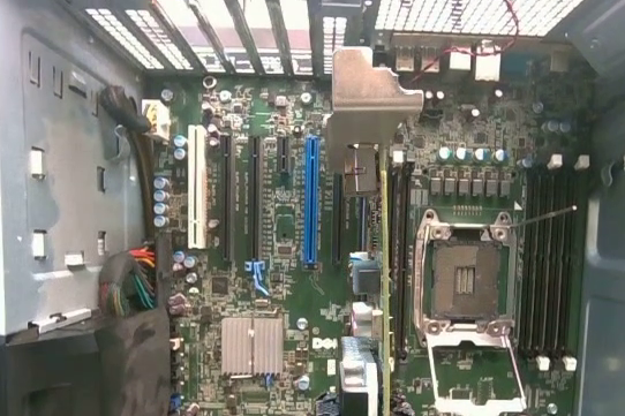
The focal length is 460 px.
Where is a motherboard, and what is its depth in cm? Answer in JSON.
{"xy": [278, 254], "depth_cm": 33.7}
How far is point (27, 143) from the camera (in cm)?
20.4
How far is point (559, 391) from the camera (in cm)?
35.1
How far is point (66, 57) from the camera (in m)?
0.232
